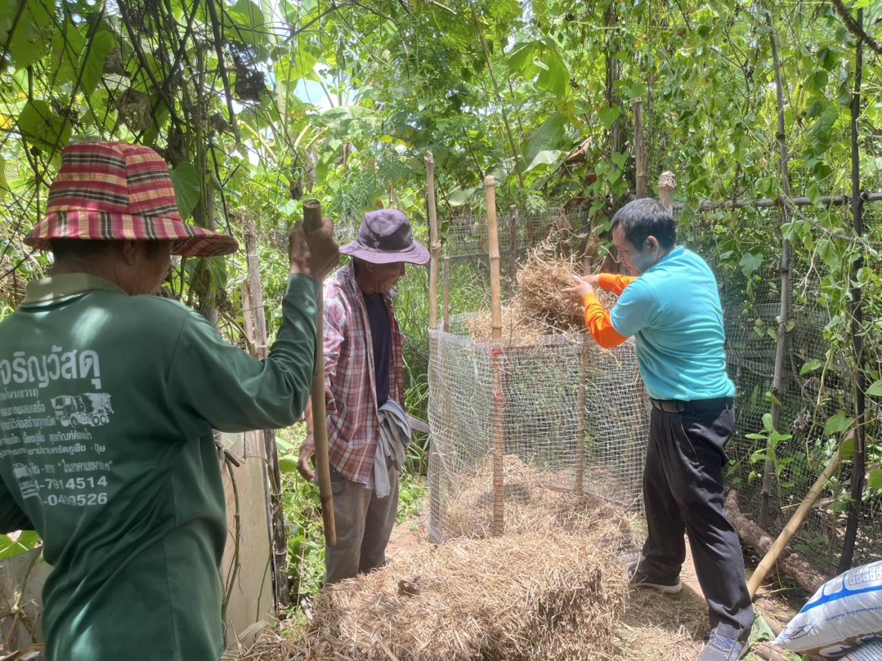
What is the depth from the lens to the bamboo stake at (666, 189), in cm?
385.5
